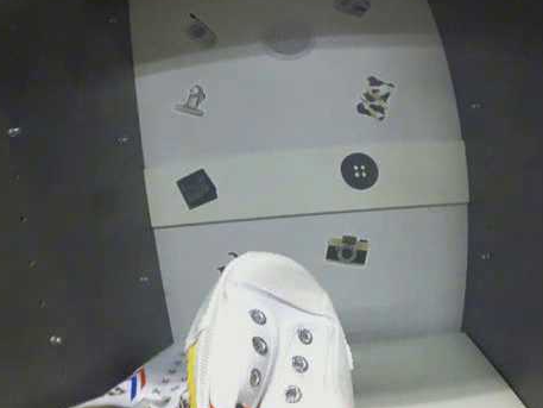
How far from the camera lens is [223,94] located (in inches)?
15.04

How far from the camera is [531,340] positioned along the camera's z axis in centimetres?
23.5

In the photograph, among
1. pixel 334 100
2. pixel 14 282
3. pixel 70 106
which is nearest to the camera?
pixel 14 282

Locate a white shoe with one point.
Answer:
(278, 349)

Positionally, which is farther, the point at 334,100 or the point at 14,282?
the point at 334,100

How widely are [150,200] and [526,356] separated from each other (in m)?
0.390

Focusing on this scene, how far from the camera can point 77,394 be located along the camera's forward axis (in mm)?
213

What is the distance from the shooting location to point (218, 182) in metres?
0.386

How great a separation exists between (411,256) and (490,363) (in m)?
0.147

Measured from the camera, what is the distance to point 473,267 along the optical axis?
0.358 m

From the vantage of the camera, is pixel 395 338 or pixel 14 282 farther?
pixel 395 338

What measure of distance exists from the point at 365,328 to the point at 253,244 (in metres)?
0.159

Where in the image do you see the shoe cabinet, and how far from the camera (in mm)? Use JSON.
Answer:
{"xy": [529, 170], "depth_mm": 247}

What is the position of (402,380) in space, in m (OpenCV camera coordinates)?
(0.121, 0.172, 0.298)

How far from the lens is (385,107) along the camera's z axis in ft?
1.210

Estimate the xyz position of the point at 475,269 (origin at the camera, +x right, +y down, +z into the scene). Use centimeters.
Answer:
(21.0, 6.8, 35.3)

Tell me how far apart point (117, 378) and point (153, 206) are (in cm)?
20.2

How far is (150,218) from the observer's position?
0.389 metres

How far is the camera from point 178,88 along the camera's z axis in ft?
1.264
